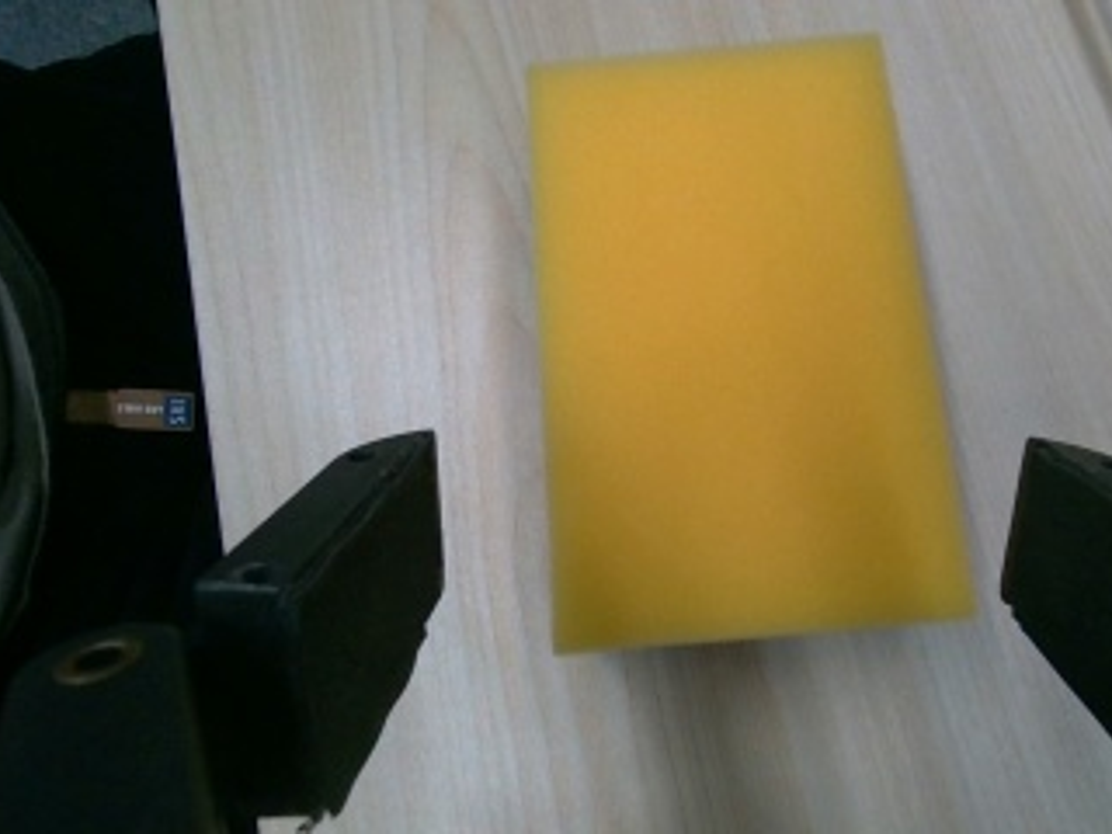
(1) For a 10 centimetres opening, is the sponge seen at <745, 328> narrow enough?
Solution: Yep.
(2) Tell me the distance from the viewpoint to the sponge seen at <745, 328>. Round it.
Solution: 13 centimetres.
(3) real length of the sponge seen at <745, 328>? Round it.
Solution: 11 centimetres.
